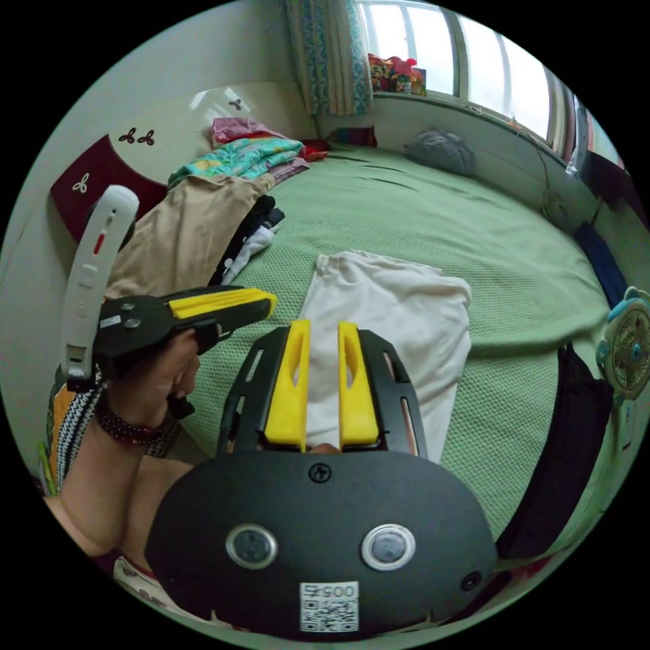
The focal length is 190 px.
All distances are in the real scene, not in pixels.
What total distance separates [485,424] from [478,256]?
38.3cm

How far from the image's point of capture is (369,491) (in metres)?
0.041

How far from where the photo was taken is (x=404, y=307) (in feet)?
0.961

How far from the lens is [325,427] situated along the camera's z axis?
9.27 inches

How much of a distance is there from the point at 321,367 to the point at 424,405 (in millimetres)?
157

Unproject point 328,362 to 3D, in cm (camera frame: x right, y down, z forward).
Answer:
(0.2, 4.9, 27.7)

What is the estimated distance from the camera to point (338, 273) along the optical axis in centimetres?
34.1

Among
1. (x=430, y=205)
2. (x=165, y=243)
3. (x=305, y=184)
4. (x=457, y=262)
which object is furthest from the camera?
(x=305, y=184)

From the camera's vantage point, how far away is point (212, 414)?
0.270m

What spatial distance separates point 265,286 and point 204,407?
25.4cm

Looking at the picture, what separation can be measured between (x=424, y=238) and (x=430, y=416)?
39.5 cm

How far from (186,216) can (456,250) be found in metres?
0.613

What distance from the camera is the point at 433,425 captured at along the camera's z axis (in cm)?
21.5

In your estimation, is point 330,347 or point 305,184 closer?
point 330,347

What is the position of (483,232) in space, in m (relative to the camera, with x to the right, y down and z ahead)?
(0.488, -0.302, 0.425)

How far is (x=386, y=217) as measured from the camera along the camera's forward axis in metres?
0.455

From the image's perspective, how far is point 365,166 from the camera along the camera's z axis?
76.7 centimetres

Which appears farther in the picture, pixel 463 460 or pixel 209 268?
pixel 209 268

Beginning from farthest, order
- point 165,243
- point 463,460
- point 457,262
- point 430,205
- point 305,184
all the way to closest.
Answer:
point 305,184 > point 430,205 > point 457,262 > point 165,243 > point 463,460

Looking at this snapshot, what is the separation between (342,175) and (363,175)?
0.095m

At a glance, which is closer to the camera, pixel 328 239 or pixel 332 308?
pixel 332 308

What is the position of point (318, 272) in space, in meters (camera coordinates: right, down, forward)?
(-0.017, -0.110, 0.356)

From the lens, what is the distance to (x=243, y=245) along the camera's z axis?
13.80 inches
